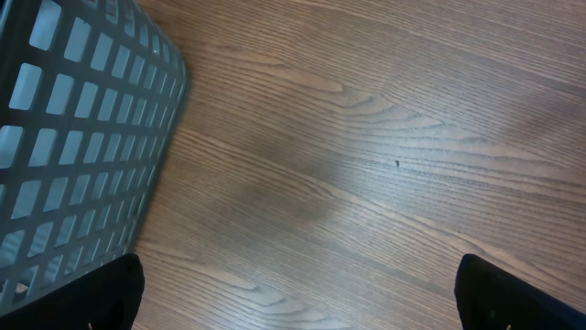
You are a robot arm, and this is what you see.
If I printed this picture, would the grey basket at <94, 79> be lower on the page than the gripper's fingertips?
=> No.
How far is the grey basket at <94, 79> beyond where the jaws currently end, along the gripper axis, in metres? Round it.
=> Moving straight along its axis, the tool tip reaches the level of the grey basket at <94, 79> after 0.15 metres.
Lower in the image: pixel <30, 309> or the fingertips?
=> In the image, pixel <30, 309> appears lower than the fingertips.
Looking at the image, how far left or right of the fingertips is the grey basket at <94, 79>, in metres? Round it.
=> With respect to the gripper tips, the lateral displacement of the grey basket at <94, 79> is 0.15 metres to the left.
